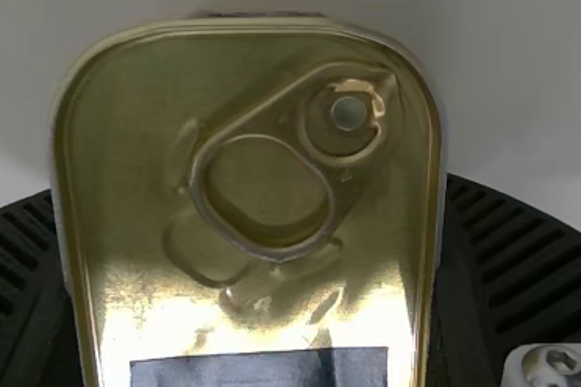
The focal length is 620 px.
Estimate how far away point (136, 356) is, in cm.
8.9
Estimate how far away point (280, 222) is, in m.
0.09
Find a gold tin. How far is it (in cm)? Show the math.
Pixel: (250, 169)
Edges: (66, 269), (433, 269)
Apparent size = 433 - 66 = 367 px
True size: about 5.2 cm
Depth = focal length * true size / apparent size = 620 * 5.2 / 367 = 8.8 cm
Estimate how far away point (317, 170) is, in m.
0.09
